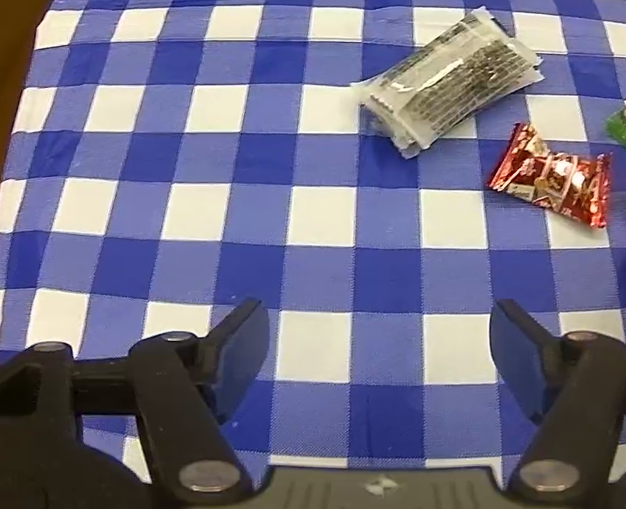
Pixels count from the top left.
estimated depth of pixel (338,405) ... 8.3 in.
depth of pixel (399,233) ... 9.4 in.
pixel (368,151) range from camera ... 10.1 in.
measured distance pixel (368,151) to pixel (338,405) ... 4.4 in.
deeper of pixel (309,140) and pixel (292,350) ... Pixel (309,140).
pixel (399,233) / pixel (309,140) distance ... 2.4 in.
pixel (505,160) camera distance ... 9.4 in.
